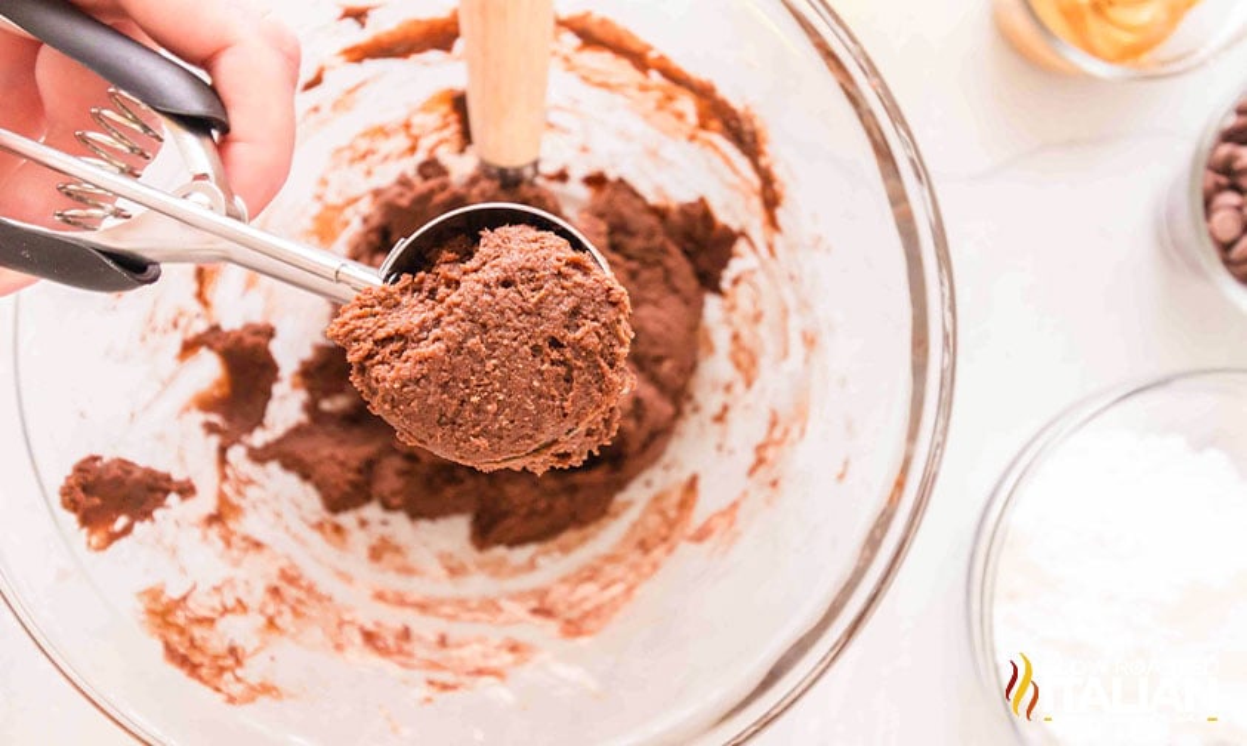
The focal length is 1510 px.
Query: What depth would a depth sensor at the camera report for the ball of chocolate cookie dough at x=494, y=353 (centimetres)?
Result: Approximately 25 centimeters.
Query: Width across the ball of chocolate cookie dough at x=494, y=353, please. In centimetres, please.
Result: Approximately 5 centimeters.
